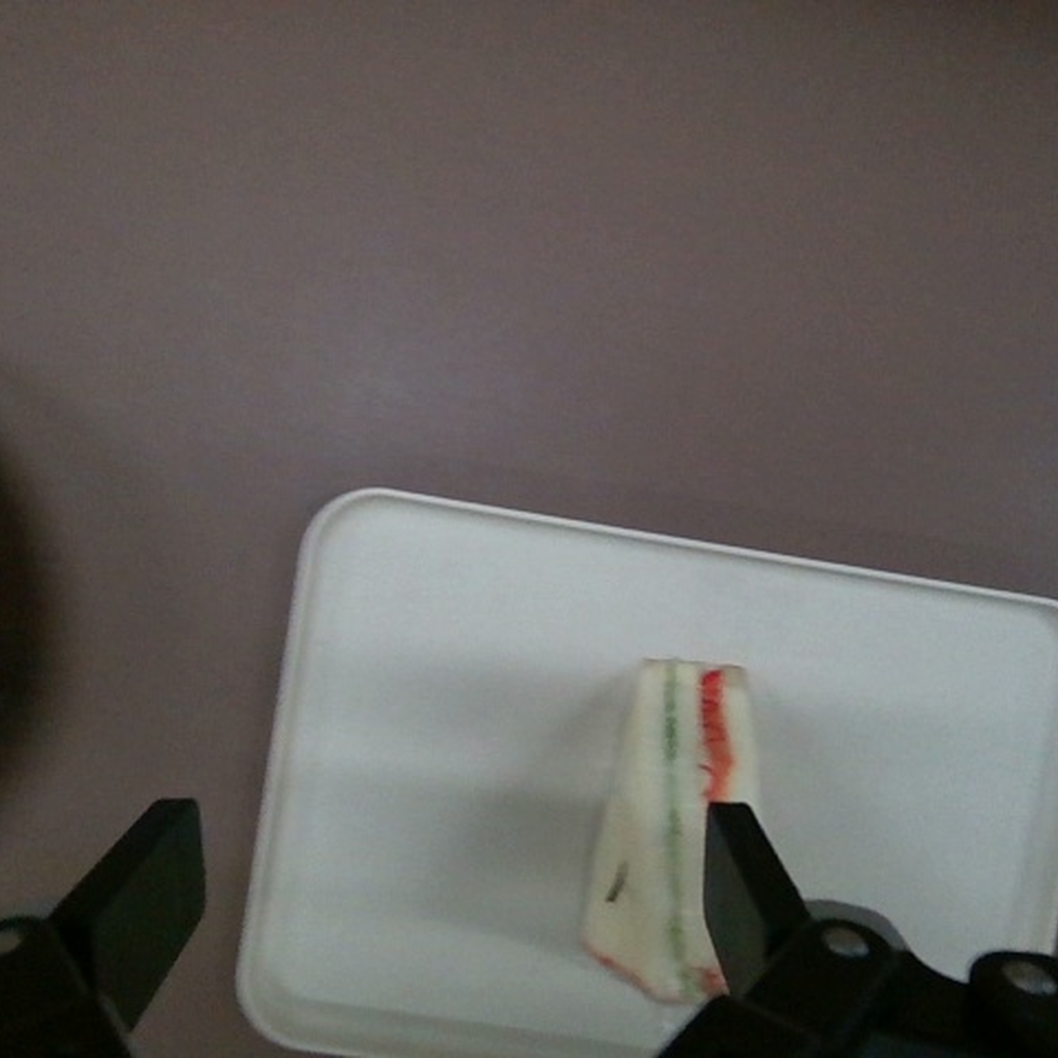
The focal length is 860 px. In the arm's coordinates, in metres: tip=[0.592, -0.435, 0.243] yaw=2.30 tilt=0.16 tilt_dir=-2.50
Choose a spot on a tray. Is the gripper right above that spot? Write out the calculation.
Tray: at (466, 640)
Spot straight below the gripper: (488, 650)
Offset right in the picture ~ -0.011 m
Offset up in the picture ~ 0.004 m
Picture right, in the arm's axes = (cos(yaw), sin(yaw)) = (cos(2.30), sin(2.30)) = (-0.666, 0.746)
Picture up, in the arm's axes = (-sin(yaw), cos(yaw)) = (-0.746, -0.666)
Move = offset right * picture right + offset up * picture up = -0.011 * (-0.666, 0.746) + 0.004 * (-0.746, -0.666) = (0.004, -0.011) m
Goal = tip + move = (0.592, -0.435) + (0.004, -0.011) = (0.596, -0.446) m
Distance to move = sqrt(0.004**2 + (-0.011)**2) = 0.012 m
Lined up (within 0.02 m)? 0.012 < 0.02, so yes
